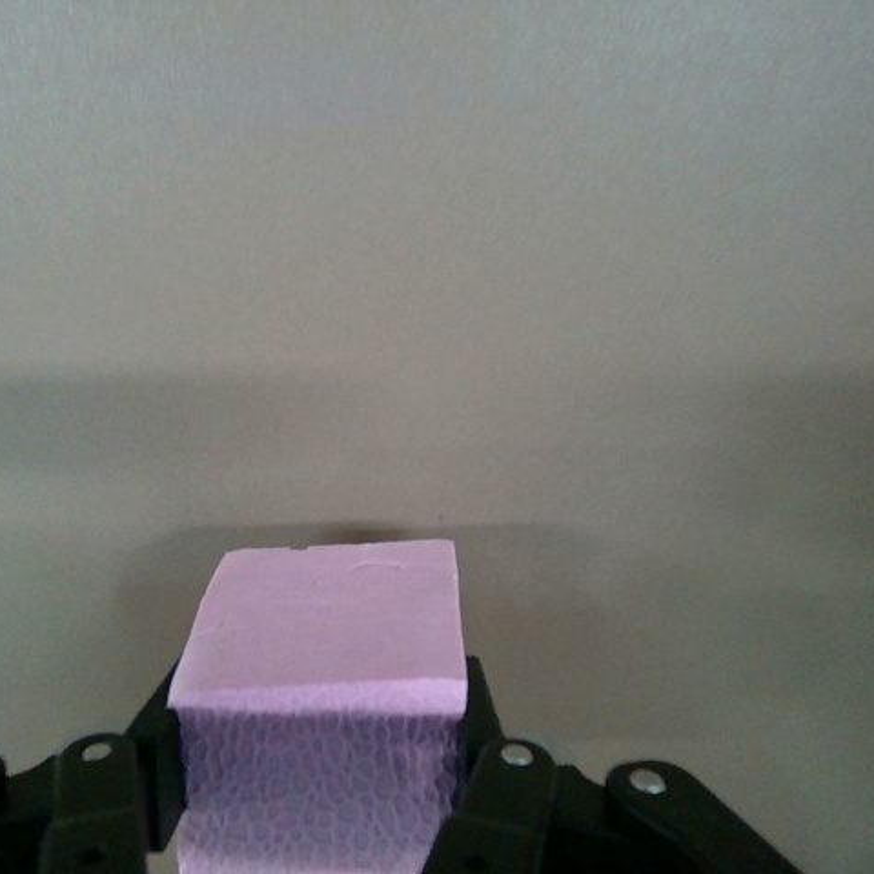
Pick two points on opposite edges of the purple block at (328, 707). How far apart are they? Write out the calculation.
Actual span ≈ 5.4 cm
Edge pixels: (177, 710), (463, 705)
Apparent span = √((463 − 177)² + (710 − 705)²) = 286 px
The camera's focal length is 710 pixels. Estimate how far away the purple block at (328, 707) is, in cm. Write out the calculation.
Distance from the camera = focal length × actual span ÷ apparent span = 710 × 5.4 ÷ 286 = 13.4 cm
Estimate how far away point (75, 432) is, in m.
0.22
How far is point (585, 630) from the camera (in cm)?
23.3
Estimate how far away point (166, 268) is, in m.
0.21
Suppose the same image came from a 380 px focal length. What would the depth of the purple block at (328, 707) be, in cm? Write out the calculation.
Distance from the camera = focal length × actual span ÷ apparent span = 380 × 5.4 ÷ 286 = 7.2 cm
